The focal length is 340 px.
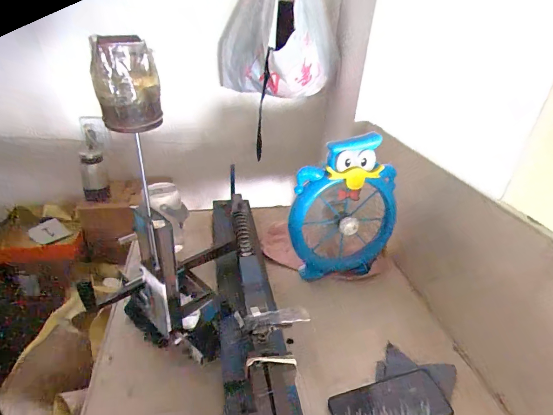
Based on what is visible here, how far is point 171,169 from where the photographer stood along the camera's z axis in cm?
152.5

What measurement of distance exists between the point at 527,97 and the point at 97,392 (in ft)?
5.33

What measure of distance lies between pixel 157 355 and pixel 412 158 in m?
0.61

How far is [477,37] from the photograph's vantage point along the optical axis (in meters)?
1.12

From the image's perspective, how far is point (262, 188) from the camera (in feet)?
5.17

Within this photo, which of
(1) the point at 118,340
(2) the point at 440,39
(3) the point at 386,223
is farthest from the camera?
(2) the point at 440,39

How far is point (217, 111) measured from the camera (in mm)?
1234

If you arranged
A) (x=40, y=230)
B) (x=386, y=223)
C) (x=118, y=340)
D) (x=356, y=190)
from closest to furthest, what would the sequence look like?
(x=118, y=340)
(x=356, y=190)
(x=386, y=223)
(x=40, y=230)

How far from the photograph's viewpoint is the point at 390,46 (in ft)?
3.01

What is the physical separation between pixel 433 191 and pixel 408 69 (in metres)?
0.49

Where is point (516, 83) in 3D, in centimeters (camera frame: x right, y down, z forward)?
(88.7, -45.7, 127.4)

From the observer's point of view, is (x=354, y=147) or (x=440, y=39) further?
(x=440, y=39)

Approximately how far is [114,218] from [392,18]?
3.506ft

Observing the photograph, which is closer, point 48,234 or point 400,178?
point 400,178

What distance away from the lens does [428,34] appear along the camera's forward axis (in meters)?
1.02

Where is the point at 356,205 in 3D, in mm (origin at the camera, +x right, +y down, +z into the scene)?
(167, -4, 721)

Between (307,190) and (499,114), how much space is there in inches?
40.23

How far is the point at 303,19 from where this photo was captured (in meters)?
0.78

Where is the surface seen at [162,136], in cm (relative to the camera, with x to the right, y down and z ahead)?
(-43.6, -27.4, 132.0)

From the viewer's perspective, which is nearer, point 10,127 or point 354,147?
point 354,147

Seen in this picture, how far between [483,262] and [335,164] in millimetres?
326

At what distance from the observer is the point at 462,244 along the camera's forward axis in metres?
0.67

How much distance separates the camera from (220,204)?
960mm
